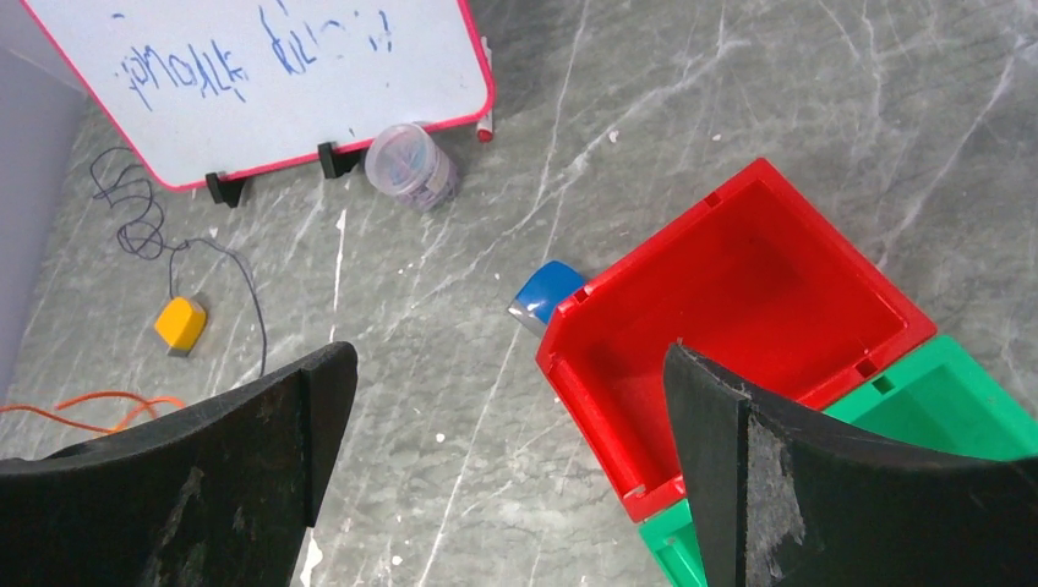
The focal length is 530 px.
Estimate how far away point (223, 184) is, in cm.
53.3
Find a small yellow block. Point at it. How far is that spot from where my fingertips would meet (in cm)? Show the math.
Where the fingertips would meet: pixel (508, 357), depth ~ 14.9 cm
Small yellow block: pixel (181, 321), depth ~ 52.2 cm
Ahead = object depth - fingertip depth = 52.2 - 14.9 = 37.3 cm
Right of the fingertips ~ -33.8 cm
Down from the fingertips ~ 1.1 cm
Straight-line distance = sqrt(ahead**2 + right**2 + down**2) = sqrt(37.3**2 + (-33.8)**2 + 1.1**2) = 50.3 cm
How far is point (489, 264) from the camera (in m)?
0.425
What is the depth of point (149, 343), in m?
0.564
